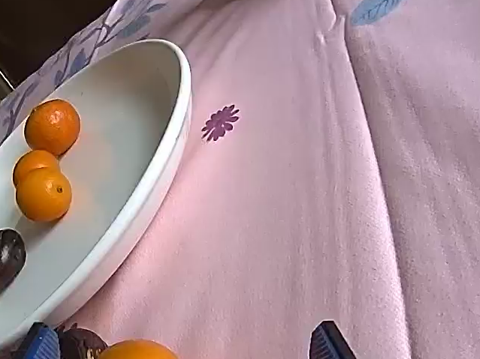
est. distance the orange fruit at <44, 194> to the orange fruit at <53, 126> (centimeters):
7.9
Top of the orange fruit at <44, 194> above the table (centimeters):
4.2
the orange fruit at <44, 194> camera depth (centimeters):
28.3
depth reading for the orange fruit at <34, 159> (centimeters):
31.0
